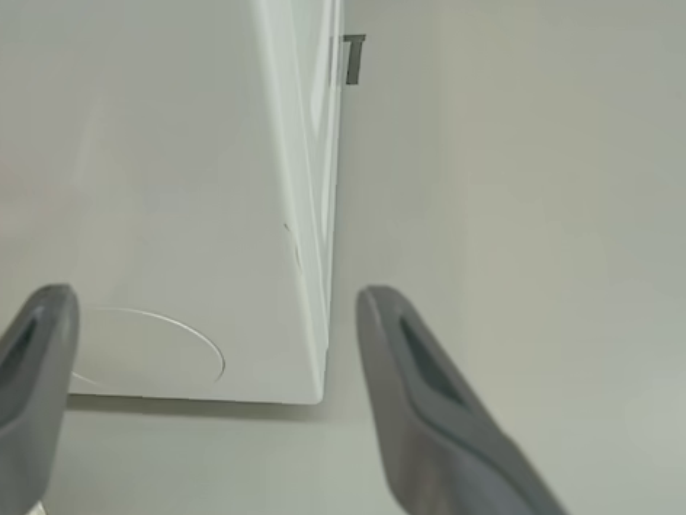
Q: Which has the larger distance to the camera, the spot at pixel [83, 457] or the spot at pixel [503, 150]?
A: the spot at pixel [503, 150]
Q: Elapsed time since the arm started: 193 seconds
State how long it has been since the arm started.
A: It has been 193 seconds since the arm started.
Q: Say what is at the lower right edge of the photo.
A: It is a grey gripper finger with a slot in it.
Q: I need to know: is the spot at pixel [196, 18] nearer the camera than the spot at pixel [647, 186] is? Yes or no?
A: yes
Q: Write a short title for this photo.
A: Gripper above a glossy white panel
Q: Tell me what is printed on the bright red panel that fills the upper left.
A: The panel at the upper left is white or pale grey rather than red, and no printing can be seen on it.
Q: What's the distance from my viewpoint to the round cover at [160, 352]? (in inches) Round it.
A: 16 inches
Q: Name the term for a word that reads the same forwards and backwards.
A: A palindrome
Q: Can you tell how far the spot at pixel [220, 277] is from the camera? (in inches) Round it.
A: 14 inches
